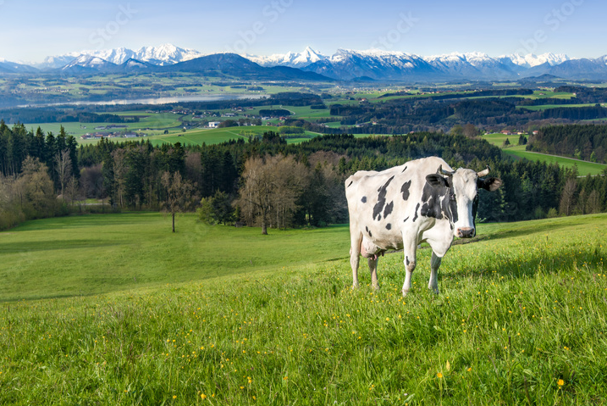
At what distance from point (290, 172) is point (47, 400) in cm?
7344

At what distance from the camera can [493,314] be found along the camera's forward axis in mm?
5870

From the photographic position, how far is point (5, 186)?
3187 inches

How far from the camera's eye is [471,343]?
16.2 ft

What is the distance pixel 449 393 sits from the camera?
4335 mm

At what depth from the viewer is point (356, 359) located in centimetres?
525

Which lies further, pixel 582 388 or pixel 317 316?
pixel 317 316

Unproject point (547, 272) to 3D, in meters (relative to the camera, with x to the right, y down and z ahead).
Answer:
(5.18, 1.48, 8.73)

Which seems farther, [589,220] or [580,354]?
[589,220]

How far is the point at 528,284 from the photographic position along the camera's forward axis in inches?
277

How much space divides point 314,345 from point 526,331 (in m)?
2.74

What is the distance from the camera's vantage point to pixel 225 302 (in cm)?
1064

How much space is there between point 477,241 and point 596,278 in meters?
33.1

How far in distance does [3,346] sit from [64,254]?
182 feet

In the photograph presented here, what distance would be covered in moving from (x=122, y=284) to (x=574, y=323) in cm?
4432

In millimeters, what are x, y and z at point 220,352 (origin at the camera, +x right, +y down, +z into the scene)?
(-1249, 2256, 6332)

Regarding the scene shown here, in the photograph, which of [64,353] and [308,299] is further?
[308,299]

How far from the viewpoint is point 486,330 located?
535 centimetres

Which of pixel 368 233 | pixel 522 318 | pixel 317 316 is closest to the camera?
pixel 522 318

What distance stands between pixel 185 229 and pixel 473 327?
75932 millimetres

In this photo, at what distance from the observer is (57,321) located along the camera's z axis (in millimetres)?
10198

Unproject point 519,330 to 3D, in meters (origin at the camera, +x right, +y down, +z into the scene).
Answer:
(2.65, 1.57, 5.06)

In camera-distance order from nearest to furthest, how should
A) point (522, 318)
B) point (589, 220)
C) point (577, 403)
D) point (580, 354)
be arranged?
point (577, 403) < point (580, 354) < point (522, 318) < point (589, 220)
